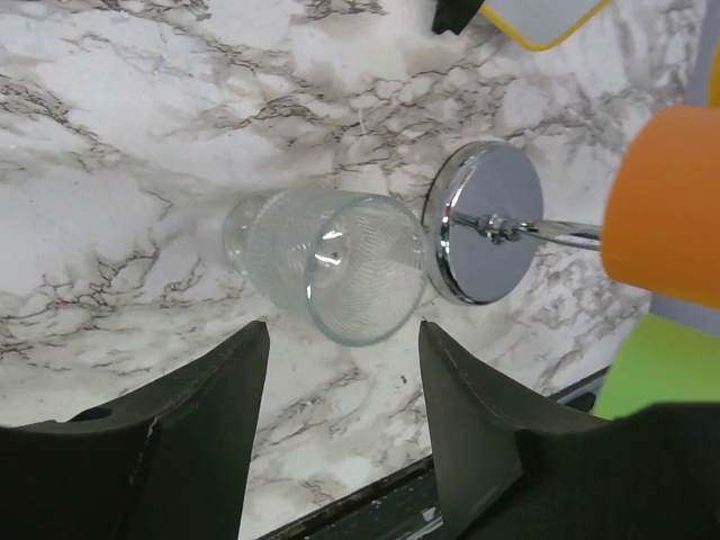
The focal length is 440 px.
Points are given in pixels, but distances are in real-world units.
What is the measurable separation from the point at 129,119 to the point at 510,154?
0.290 meters

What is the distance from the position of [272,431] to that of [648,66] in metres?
0.593

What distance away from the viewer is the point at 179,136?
9.41 inches

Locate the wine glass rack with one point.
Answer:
[485,236]

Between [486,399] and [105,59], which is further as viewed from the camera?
[105,59]

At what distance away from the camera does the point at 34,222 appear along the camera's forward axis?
0.209 meters

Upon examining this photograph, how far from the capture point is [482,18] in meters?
0.351

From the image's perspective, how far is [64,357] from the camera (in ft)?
0.749

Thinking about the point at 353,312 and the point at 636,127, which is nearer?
the point at 353,312

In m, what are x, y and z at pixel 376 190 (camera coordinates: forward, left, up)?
(0.326, -0.009, 0.063)

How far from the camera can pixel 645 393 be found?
19.7 cm

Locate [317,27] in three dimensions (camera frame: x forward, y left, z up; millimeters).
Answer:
(273, 29, 155)

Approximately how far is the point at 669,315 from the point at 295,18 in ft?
2.412

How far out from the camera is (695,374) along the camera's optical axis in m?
0.190

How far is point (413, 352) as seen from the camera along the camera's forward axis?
387 millimetres

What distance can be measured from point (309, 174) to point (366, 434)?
8.69 inches

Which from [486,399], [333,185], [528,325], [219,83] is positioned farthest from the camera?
[528,325]

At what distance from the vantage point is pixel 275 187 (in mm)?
278
